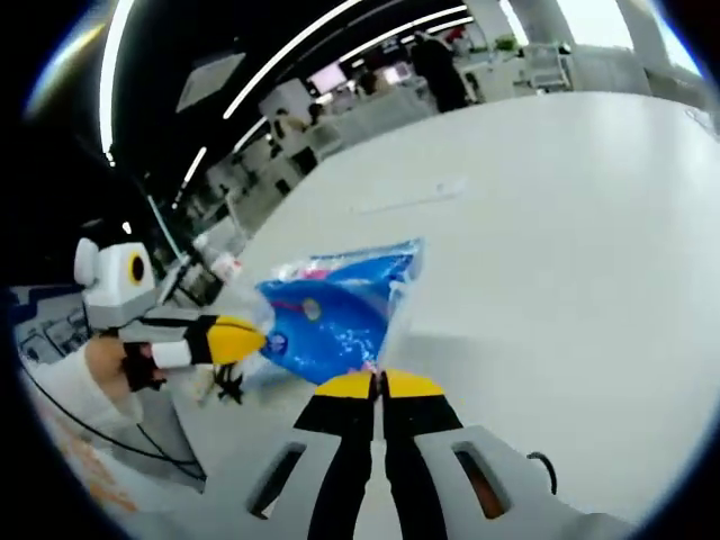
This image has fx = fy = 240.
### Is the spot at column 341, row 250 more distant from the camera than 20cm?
yep

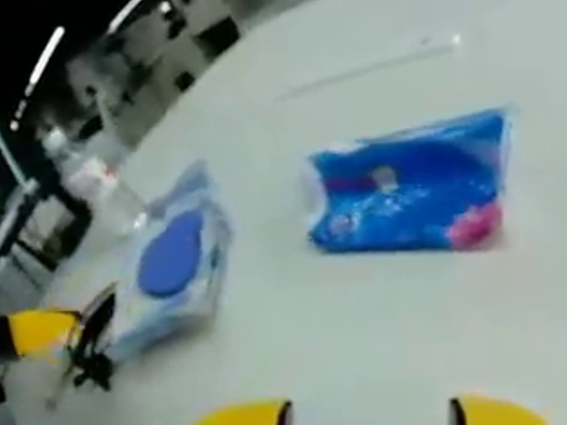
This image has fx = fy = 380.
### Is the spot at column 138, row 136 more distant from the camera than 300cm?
yep

